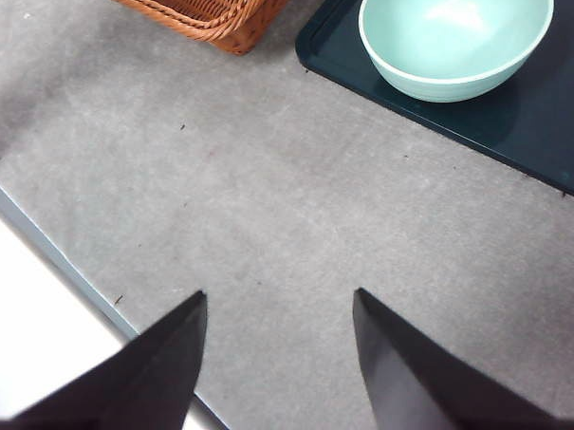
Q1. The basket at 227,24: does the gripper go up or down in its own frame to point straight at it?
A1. up

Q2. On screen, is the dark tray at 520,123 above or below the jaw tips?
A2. above

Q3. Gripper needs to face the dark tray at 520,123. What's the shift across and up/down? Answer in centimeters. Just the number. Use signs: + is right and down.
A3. +17.0, -1.3

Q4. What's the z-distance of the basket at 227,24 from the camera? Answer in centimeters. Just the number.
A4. 34.0

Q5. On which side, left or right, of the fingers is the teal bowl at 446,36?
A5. right

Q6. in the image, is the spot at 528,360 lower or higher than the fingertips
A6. lower

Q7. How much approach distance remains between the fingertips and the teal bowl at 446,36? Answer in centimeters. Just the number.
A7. 26.2

